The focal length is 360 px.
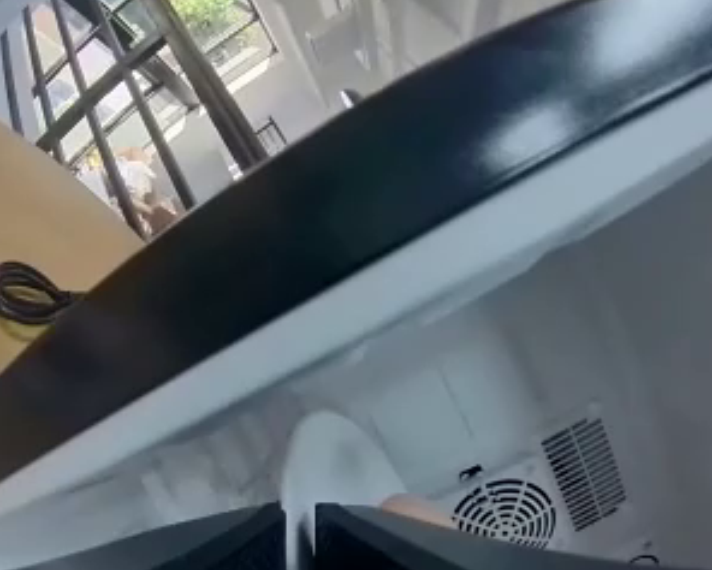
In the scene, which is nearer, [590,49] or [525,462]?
[590,49]

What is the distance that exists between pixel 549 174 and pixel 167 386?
2.22 inches

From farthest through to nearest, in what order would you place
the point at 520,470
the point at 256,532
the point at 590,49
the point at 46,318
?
the point at 46,318 → the point at 520,470 → the point at 256,532 → the point at 590,49

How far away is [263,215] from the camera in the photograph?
0.04 m

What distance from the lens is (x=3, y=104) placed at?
3.397 feet

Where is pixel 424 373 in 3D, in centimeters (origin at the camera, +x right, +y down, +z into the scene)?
(4.7, 5.9, 23.9)

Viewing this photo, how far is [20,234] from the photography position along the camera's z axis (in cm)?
30.3

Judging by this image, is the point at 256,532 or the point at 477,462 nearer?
the point at 256,532

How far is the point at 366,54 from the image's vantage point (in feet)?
14.75

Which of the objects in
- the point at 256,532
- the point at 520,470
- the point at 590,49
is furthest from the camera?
the point at 520,470

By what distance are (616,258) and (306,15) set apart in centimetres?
499.4

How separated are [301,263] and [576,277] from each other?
24.1 cm

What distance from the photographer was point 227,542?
6.7cm

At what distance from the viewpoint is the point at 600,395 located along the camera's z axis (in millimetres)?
225

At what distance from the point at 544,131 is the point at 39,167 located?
58.0cm

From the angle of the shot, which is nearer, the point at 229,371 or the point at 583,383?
the point at 229,371

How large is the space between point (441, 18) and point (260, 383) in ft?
15.20

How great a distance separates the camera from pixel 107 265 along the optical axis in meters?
0.42

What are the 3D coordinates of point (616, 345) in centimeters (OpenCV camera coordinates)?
(17.7, 3.6, 22.3)

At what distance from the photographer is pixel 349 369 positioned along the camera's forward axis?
24.3 cm

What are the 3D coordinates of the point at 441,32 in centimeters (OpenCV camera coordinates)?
(100.2, -279.1, 370.0)

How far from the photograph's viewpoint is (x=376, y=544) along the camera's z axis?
2.78 inches
